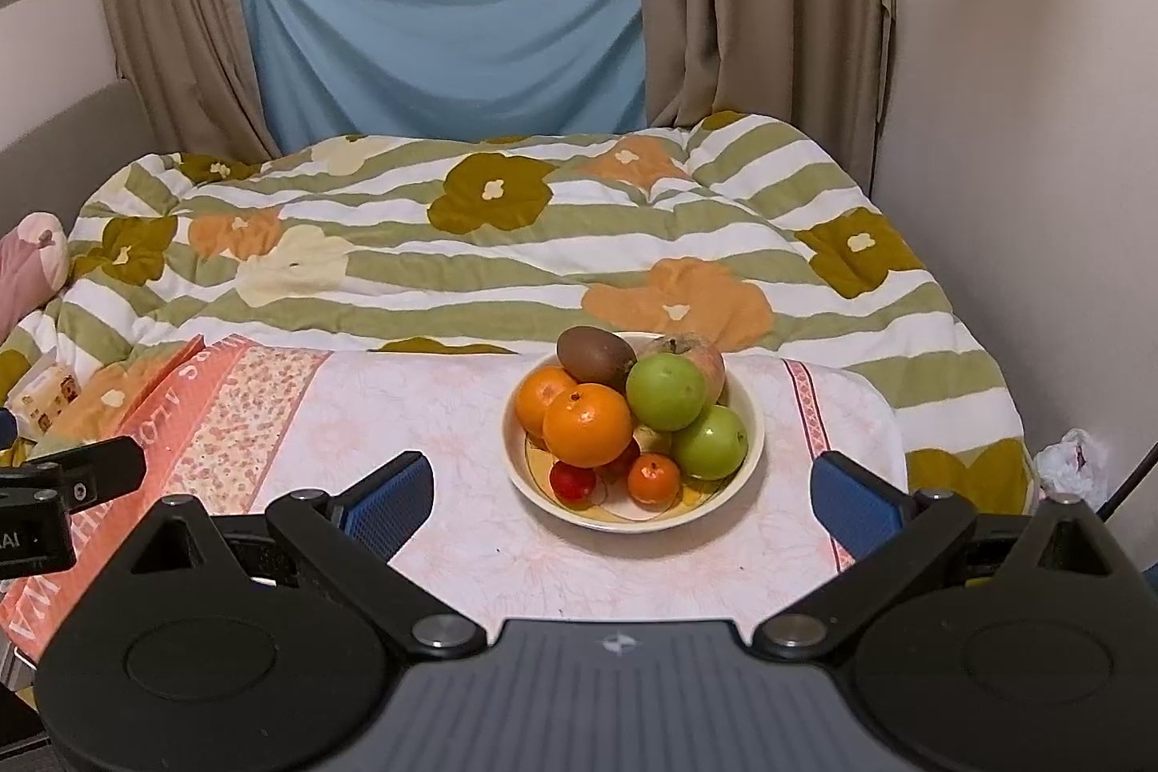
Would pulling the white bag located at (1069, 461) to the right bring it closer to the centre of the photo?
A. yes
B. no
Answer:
B. no
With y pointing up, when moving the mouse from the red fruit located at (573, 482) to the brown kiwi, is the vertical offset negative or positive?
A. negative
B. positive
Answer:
B. positive
